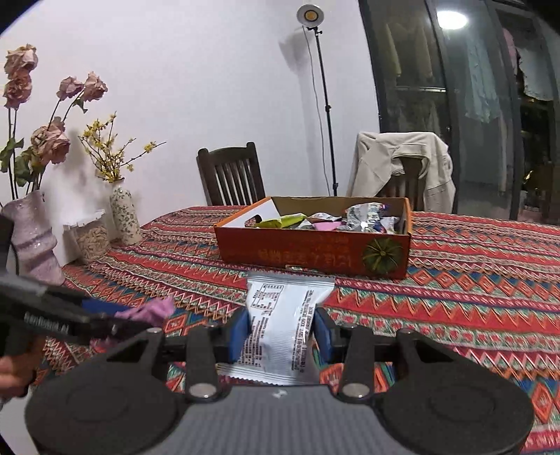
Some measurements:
Input: Locate the white snack packet and estimate the distance from the camera (inches). It may not be in the frame, in which case answer not visible.
Output: (x=284, y=326), 5.0 in
Input: beige jacket visible?
Output: yes
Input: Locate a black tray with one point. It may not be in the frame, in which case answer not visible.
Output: not visible
Input: What distance separates the spot at pixel (x=222, y=358) from the camera? Give it in inches.
Output: The distance from the camera to the spot at pixel (x=222, y=358) is 3.6 in.
